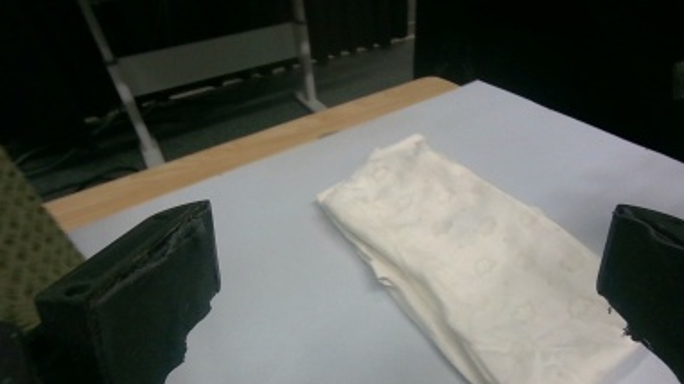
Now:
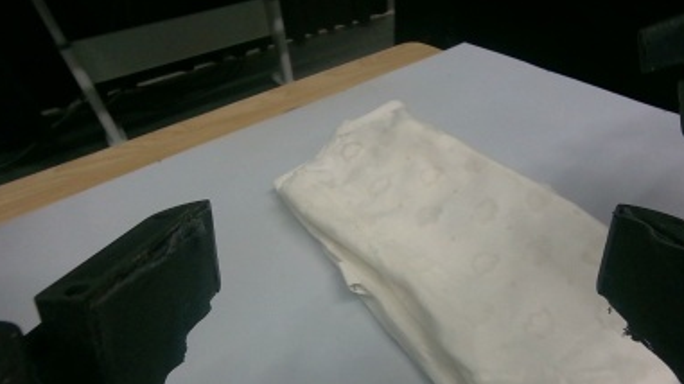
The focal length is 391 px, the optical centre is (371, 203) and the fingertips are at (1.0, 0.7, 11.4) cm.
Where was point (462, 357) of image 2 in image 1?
[463, 332]
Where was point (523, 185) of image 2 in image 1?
[517, 207]
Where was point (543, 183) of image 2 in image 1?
[532, 206]
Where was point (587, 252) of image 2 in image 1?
[564, 260]
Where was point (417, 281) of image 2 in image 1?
[432, 277]
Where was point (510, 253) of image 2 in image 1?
[504, 259]
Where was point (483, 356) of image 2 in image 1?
[480, 333]
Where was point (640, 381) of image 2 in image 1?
[594, 355]
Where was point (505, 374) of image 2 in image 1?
[495, 346]
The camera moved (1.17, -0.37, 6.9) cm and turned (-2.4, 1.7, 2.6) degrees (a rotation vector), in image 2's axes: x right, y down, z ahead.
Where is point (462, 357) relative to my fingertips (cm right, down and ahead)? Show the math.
Match in image 1: (463, 332)
Lens distortion: small
Without the rotation = (463, 332) rotated by (2.4, -1.7, -2.6) degrees = (455, 309)
Disparity in y = 309 − 357 = -48 px
Pixels from centre = 309 − 203 = 106 px
Depth = (focal length × move down − pixels from centre × move ahead) / disparity = (391 × (-0.37) − 106 × 6.9) / (-48) = (-144.67 − 731.4) / (-48) = -876.07 / (-48) = 18.3 cm
Right of the camera = (x − centre x) × depth / focal length = (462 − 371) × 18.3 / 391 = 4.3 cm
Down from the camera = (y − centre y) × depth / focal length = (357 − 203) × 18.3 / 391 = 7.2 cm
Offset = (right, down, depth) − fingertips = (4.3, 7.2, 18.3) − (1.0, 0.7, 11.4) = (3.3, 6.5, 6.9) cm
Is that point where the fingertips would close? no
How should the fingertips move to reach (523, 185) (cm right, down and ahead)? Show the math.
Match in image 1: (517, 207)
Lens distortion: small
Without the rotation = (517, 207) rotated by (2.4, -1.7, -2.6) degrees = (504, 184)
Disparity in x = 504 − 523 = -19 px
Pixels from centre = 504 − 371 = 133 px
Depth = (focal length × move right − pixels from centre × move ahead) / disparity = (391 × 1.17 − 133 × 6.9) / (-19) = (457.47 − 917.7) / (-19) = -460.23 / (-19) = 24.2 cm
Right of the camera = (x − centre x) × depth / focal length = (523 − 371) × 24.2 / 391 = 9.4 cm
Down from the camera = (y − centre y) × depth / focal length = (185 − 203) × 24.2 / 391 = -1.1 cm
Offset = (right, down, depth) − fingertips = (9.4, -1.1, 24.2) − (1.0, 0.7, 11.4) = (8.4, -1.8, 12.8) cm
Is that point where the fingertips would close? no
